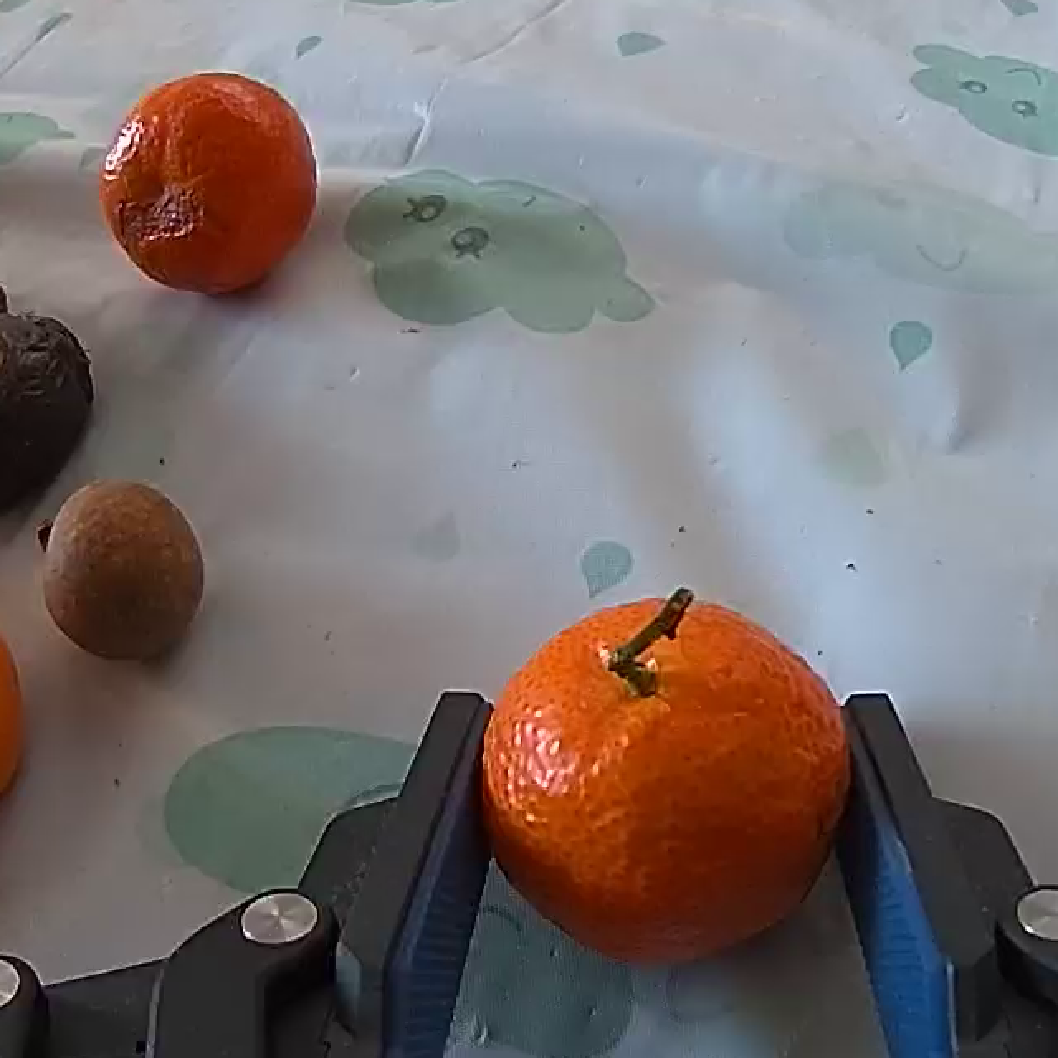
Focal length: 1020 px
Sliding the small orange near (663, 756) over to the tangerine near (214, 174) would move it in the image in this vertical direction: up.
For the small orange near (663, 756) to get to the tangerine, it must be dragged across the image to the left.
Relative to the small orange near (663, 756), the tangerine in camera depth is farther.
